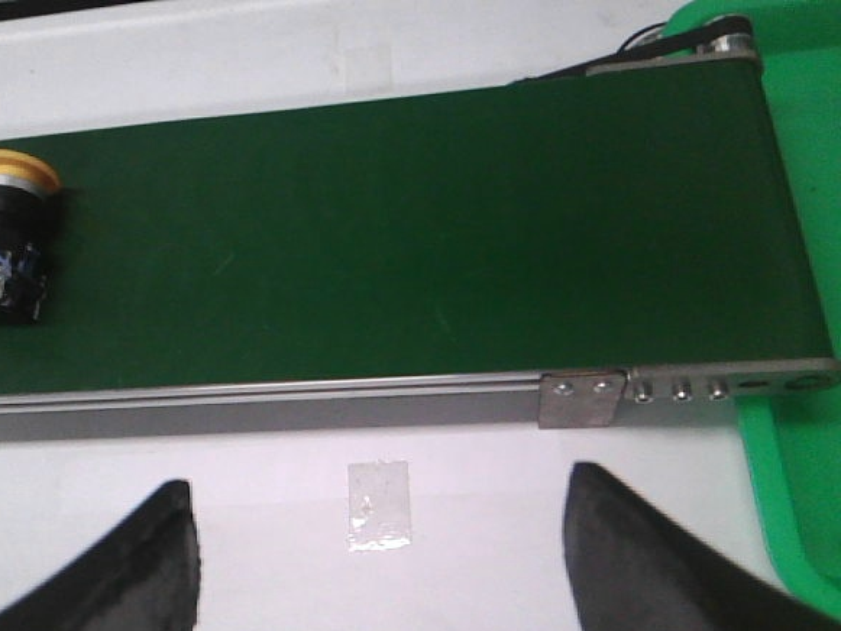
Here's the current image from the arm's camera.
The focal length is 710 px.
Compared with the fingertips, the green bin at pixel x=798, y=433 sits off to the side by 18.9 cm to the right.
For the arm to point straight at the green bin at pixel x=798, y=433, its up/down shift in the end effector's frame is 8.8 cm down.
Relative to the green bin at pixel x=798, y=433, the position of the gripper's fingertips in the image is lower.
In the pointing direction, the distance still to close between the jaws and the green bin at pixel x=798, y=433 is 19.3 cm.
